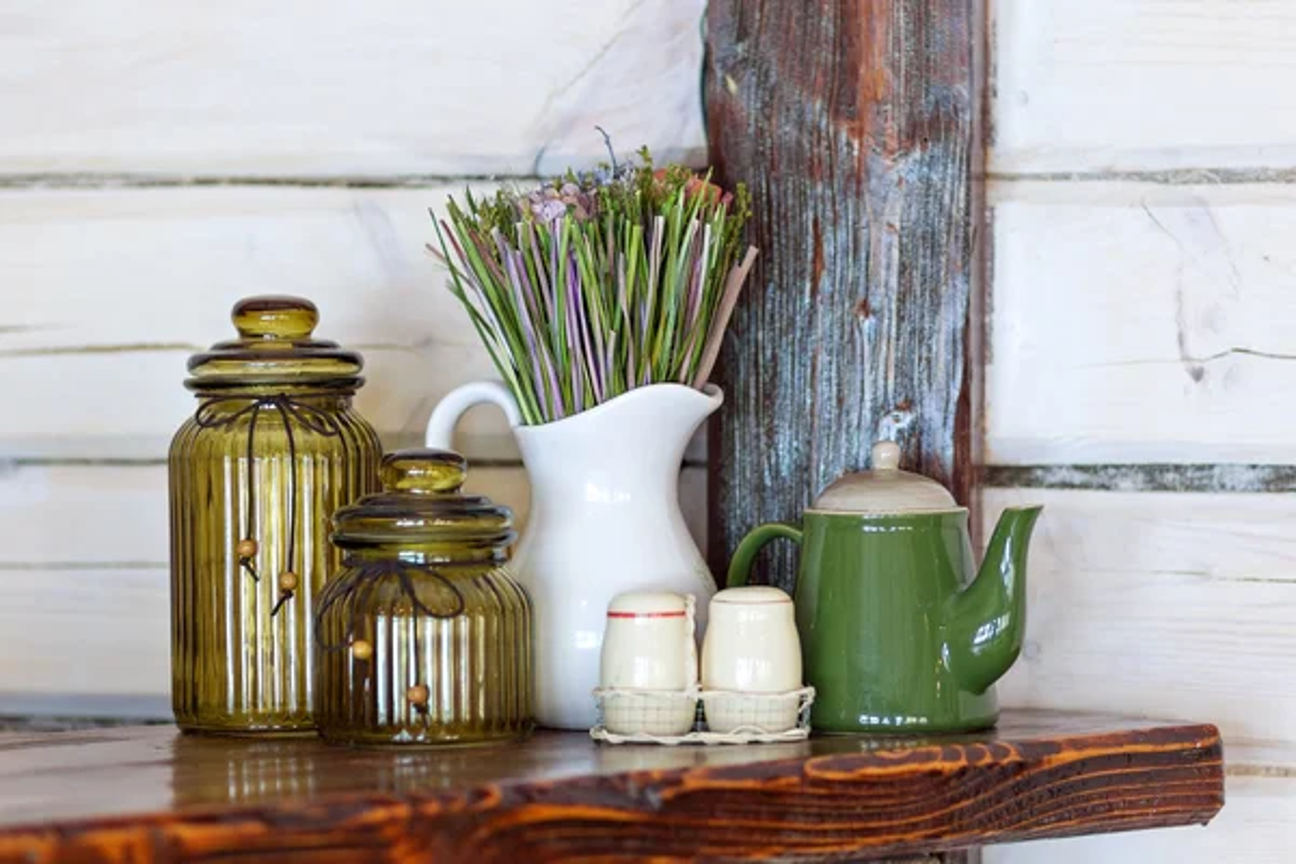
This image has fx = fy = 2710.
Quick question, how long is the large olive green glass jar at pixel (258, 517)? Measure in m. That's around 0.26 metres.
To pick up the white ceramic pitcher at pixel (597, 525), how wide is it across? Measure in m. About 0.17 metres across.
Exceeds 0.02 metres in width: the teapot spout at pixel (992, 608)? yes
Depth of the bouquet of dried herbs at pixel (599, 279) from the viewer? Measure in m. Roughly 1.60 metres from the viewpoint.
